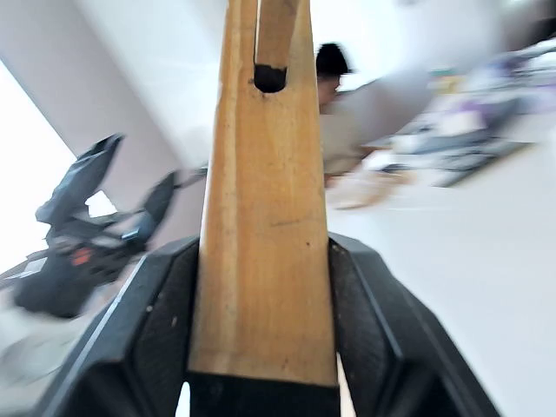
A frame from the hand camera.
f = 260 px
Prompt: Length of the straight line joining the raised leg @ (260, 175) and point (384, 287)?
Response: Looks like 5.2 centimetres.

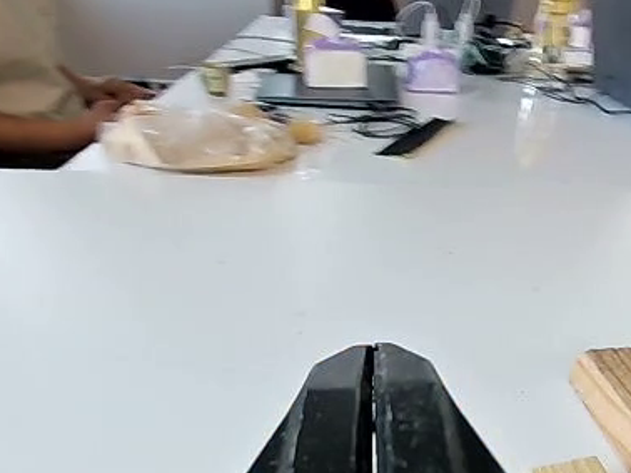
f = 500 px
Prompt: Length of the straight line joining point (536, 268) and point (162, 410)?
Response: Looks like 29.6 centimetres.

